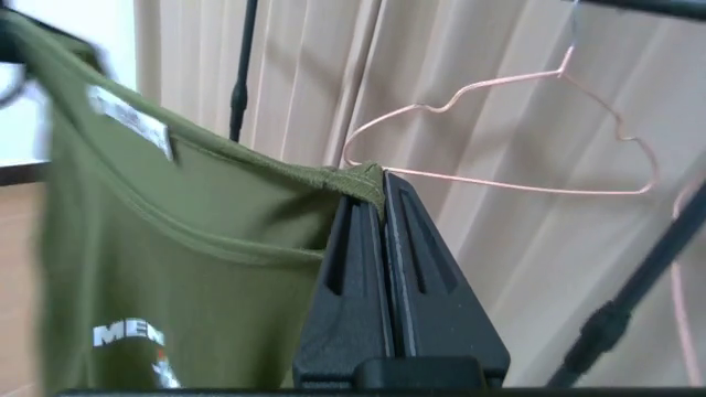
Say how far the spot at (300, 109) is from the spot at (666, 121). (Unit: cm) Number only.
68
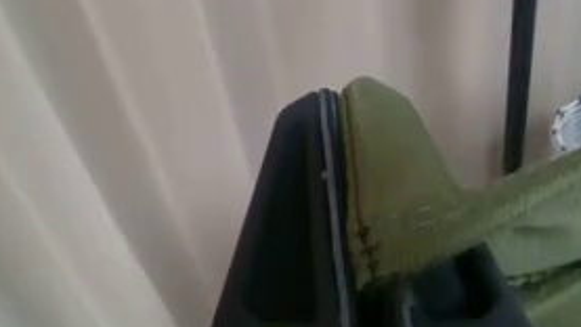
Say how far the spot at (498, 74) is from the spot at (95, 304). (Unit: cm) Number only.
67
